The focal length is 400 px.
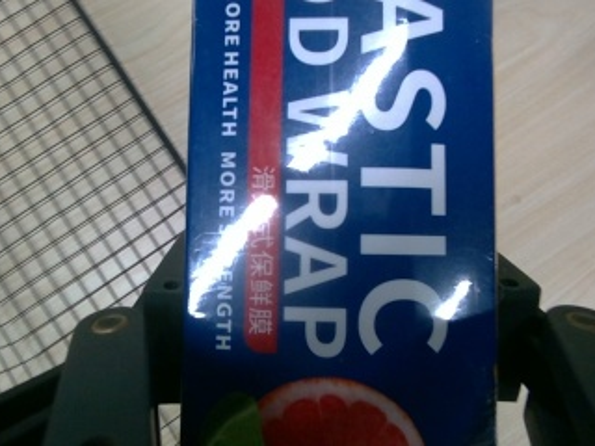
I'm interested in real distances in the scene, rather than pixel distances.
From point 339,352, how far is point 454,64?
49mm

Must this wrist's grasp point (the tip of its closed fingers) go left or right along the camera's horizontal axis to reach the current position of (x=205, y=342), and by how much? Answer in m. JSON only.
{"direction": "left", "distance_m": 0.021}

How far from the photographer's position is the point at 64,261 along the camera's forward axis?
237 mm

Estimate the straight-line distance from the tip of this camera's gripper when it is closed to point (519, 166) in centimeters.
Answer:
20.7

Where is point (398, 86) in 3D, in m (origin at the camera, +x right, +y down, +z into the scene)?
(0.016, -0.022, 0.064)

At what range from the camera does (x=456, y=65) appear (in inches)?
2.54

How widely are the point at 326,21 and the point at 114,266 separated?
218 millimetres

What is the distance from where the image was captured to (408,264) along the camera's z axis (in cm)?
6.2

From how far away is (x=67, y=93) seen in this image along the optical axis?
246 mm

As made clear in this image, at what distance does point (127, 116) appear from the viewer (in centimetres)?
24.8

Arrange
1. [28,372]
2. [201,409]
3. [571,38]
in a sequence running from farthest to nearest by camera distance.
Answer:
[571,38]
[28,372]
[201,409]

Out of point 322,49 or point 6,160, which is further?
point 6,160

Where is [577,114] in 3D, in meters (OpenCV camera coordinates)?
(0.184, -0.071, 0.269)

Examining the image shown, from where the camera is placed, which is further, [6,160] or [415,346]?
[6,160]

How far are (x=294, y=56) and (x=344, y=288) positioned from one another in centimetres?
3.7

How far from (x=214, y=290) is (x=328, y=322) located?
0.018 meters

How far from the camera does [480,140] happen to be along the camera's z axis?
0.064 meters

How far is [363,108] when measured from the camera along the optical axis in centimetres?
6.3

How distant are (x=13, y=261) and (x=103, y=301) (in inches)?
2.33

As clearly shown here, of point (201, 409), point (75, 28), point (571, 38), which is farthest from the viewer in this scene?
point (571, 38)

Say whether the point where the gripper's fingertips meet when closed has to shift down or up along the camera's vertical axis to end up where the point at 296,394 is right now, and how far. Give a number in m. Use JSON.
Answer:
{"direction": "down", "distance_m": 0.019}

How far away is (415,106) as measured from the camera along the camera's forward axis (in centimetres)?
6.4

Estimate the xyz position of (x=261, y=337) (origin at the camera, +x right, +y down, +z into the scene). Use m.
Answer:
(-0.006, 0.017, 0.061)

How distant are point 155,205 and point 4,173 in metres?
0.095

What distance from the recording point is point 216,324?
61 millimetres

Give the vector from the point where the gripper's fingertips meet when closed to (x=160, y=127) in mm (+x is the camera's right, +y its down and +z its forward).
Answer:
(-92, -67, 137)

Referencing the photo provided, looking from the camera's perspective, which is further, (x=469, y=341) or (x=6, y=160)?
(x=6, y=160)
